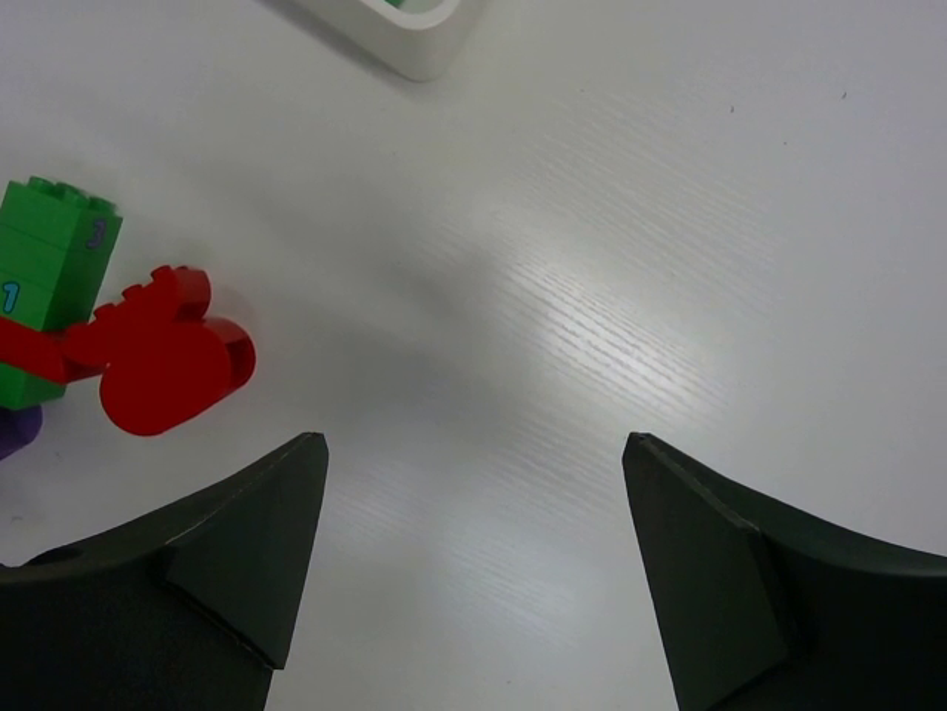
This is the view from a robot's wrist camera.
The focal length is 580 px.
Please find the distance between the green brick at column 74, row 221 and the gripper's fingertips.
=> 0.216 m
